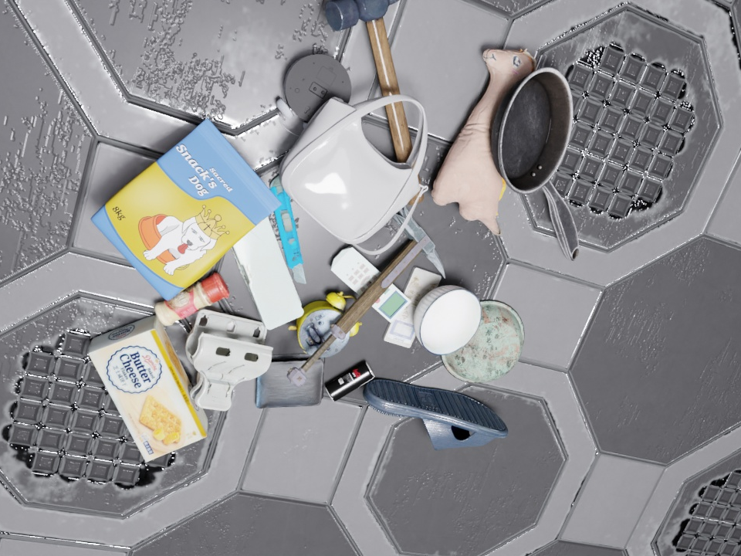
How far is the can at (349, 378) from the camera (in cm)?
118.3
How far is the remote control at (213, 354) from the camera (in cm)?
112.0
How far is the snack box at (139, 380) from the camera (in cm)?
109.0
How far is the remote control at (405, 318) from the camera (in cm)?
117.7
